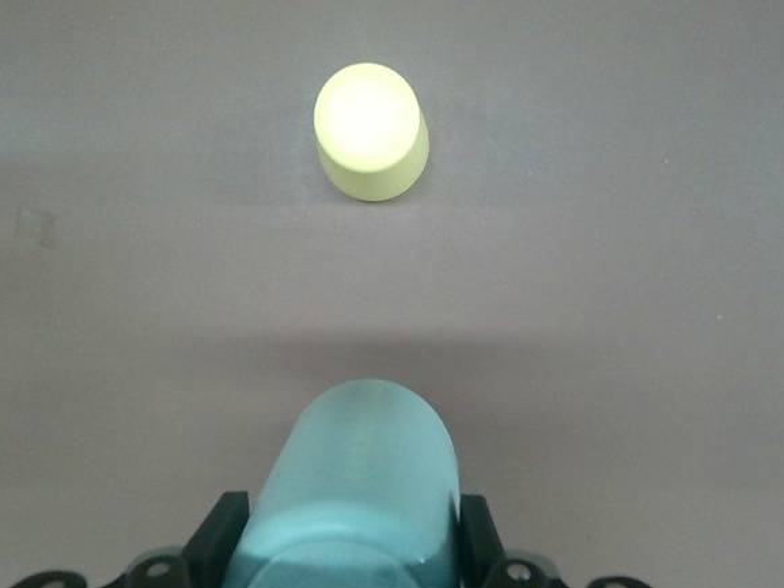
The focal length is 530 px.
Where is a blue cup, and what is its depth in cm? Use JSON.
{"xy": [344, 564], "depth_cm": 11.3}
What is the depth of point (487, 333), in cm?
37.8
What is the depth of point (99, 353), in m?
0.383
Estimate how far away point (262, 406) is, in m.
0.389
